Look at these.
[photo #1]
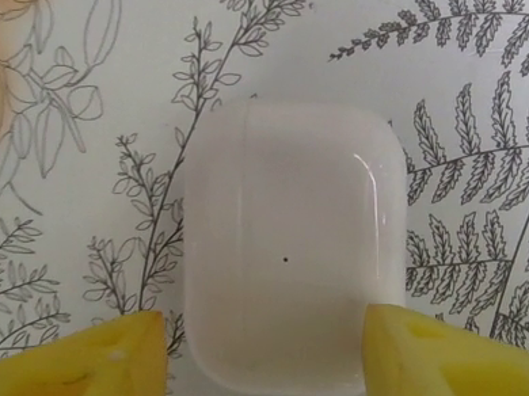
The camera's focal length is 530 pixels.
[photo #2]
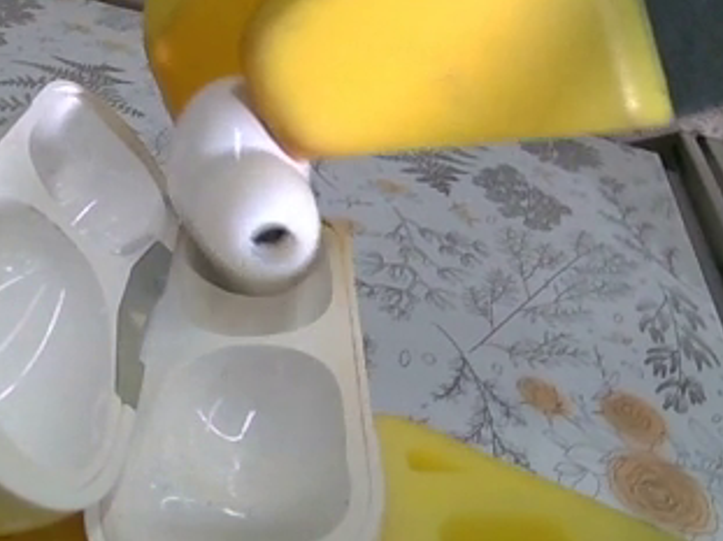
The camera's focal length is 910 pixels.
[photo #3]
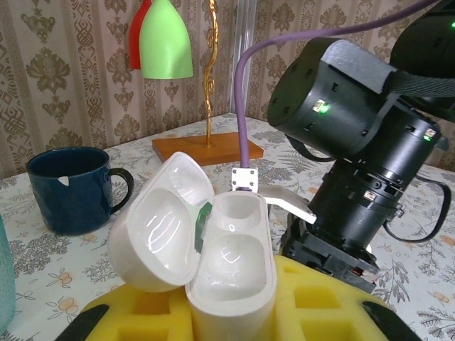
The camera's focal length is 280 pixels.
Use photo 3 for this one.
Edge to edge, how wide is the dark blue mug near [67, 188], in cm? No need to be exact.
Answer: 11cm
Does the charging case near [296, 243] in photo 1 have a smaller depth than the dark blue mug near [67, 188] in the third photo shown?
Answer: yes
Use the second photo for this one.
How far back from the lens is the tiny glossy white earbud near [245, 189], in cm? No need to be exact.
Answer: 8cm
